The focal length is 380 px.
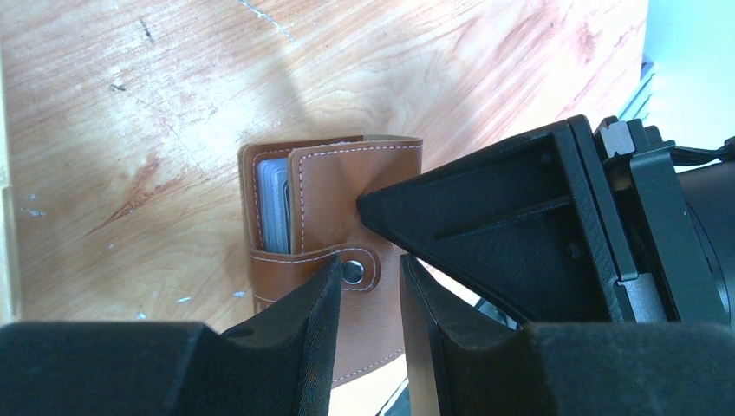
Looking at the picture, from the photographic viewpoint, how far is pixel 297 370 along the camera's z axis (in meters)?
0.06

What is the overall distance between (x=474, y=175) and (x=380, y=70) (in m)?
0.07

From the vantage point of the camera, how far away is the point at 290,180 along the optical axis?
0.13 meters

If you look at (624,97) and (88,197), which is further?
(624,97)

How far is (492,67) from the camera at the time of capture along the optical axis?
0.767 feet

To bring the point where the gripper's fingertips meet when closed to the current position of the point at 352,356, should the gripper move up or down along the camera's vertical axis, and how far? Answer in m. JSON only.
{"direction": "down", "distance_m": 0.042}

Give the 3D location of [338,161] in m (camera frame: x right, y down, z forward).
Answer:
(-0.013, -0.018, 0.138)

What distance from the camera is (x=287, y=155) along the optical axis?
139 millimetres

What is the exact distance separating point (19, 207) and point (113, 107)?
0.118 feet

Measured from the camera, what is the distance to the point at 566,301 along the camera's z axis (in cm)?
11.8

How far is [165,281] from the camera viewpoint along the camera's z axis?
0.428 feet

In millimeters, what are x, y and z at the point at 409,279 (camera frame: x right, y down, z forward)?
(11, 20, 111)

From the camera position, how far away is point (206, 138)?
0.13 metres

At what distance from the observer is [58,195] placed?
4.10 inches

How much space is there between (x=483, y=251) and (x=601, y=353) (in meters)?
0.10

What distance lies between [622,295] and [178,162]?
0.460 ft

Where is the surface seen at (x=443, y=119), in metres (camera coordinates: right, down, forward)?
(0.040, -0.053, 0.213)

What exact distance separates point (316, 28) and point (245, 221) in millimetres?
80

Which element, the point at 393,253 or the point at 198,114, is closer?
the point at 198,114

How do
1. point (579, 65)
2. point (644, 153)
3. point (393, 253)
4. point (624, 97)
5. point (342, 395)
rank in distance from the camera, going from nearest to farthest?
point (644, 153), point (393, 253), point (342, 395), point (579, 65), point (624, 97)

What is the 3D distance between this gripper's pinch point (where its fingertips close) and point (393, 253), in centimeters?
1.3

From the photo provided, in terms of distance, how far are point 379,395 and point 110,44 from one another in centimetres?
23.0

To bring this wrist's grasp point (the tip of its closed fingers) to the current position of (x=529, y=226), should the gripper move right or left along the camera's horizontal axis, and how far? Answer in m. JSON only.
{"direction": "right", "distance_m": 0.052}

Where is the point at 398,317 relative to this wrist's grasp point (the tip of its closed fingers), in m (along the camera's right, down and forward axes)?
(0.012, 0.029, 0.020)

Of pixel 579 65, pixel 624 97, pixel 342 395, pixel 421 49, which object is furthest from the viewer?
pixel 624 97

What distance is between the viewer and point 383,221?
0.465ft

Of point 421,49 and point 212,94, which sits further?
point 421,49
